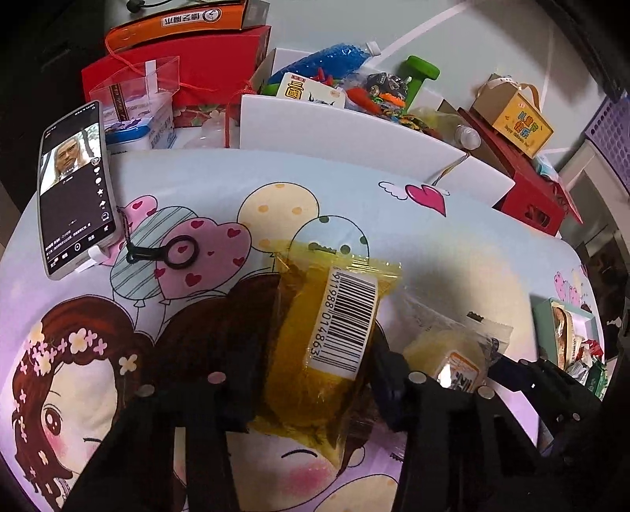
Operator: quick check: the point at column 146, row 358 or the point at column 163, row 125 closer to cam?
Robot: The point at column 146, row 358.
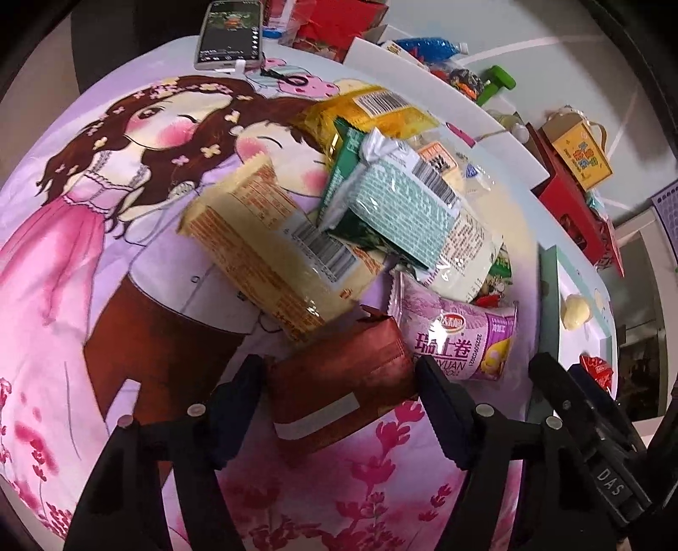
Operator: quick check: the point at column 131, row 158 or the point at column 254, row 377 closer to cam?
Robot: The point at column 254, row 377.
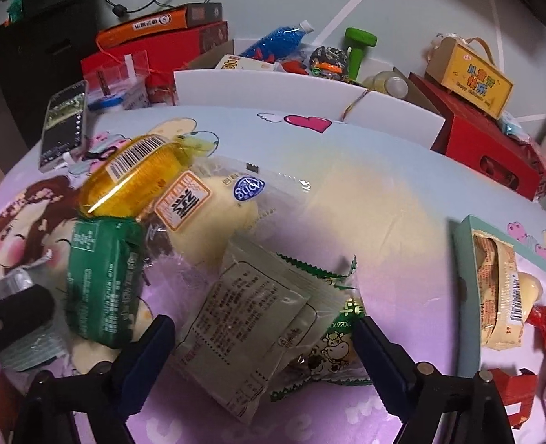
Operator: quick check: the point at column 121, row 151 or the point at column 126, row 356 closer to cam?
Robot: The point at column 126, row 356.
